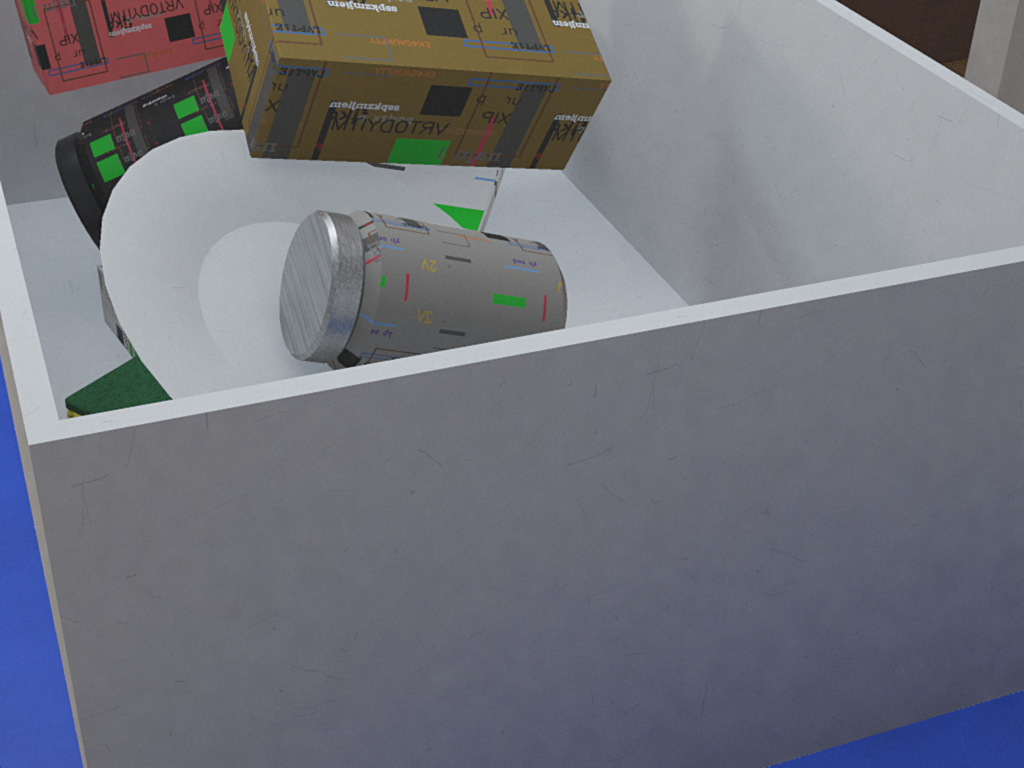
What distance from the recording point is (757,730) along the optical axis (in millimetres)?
579

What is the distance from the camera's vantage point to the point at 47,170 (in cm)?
97.0

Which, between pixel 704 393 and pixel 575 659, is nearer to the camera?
pixel 704 393

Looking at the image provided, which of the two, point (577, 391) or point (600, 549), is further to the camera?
point (600, 549)

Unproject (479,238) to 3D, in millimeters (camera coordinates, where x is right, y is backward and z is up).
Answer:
(-14, -654, 64)

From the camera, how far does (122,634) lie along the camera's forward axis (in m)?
0.44

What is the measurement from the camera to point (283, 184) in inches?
28.20

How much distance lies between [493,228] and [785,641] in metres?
0.47

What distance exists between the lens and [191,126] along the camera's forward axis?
2.668ft

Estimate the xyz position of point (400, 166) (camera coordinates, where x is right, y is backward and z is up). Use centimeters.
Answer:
(-6.9, -91.5, 13.4)

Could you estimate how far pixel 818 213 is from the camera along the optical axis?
2.424 feet

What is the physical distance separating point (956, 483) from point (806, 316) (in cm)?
11.6

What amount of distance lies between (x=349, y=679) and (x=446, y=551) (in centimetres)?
5.6

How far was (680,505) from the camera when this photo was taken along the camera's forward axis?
49.6 cm

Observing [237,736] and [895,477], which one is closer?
[237,736]

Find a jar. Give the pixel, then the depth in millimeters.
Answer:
[410, 289], 621 millimeters

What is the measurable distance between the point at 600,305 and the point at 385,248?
29.0 centimetres

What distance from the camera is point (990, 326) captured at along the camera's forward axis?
1.659 feet
